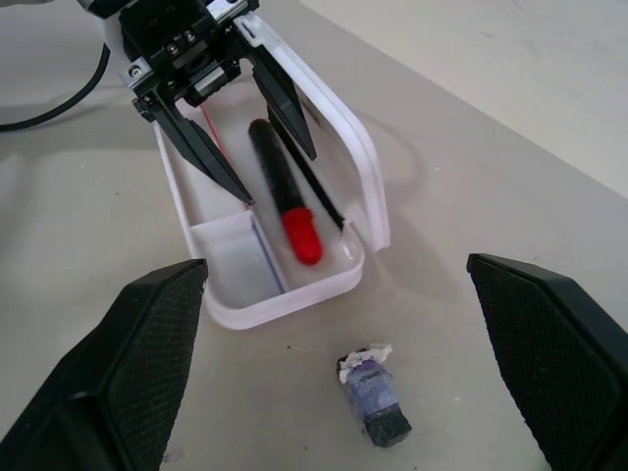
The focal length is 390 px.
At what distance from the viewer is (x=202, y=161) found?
0.660ft

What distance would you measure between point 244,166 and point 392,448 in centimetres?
19.6

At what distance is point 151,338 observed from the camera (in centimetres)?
6.8

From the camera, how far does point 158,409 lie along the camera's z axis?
7.0 centimetres

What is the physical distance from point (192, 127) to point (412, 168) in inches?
6.47

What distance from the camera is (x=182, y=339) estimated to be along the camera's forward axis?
8.3 cm

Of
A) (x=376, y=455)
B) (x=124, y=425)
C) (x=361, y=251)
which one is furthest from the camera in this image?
(x=361, y=251)

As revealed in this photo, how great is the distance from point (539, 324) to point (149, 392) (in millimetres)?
72

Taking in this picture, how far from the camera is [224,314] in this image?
19.0cm

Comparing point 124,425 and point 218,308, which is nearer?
point 124,425

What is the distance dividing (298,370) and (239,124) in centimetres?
19.9

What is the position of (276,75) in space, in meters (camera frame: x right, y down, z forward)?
(-0.016, -0.078, 0.190)

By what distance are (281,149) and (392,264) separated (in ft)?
0.361

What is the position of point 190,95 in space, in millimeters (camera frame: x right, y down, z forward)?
(-66, -78, 217)

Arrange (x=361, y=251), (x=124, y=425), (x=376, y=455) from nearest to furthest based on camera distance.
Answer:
(x=124, y=425) → (x=376, y=455) → (x=361, y=251)

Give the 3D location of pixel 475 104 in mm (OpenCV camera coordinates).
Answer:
(153, -120, 354)

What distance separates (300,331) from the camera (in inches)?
7.71

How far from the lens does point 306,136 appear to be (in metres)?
0.210

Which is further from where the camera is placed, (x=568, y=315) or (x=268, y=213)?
(x=268, y=213)

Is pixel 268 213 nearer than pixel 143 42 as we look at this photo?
No

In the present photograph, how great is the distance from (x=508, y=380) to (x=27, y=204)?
0.936 feet

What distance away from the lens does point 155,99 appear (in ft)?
0.631

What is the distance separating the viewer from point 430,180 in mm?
281
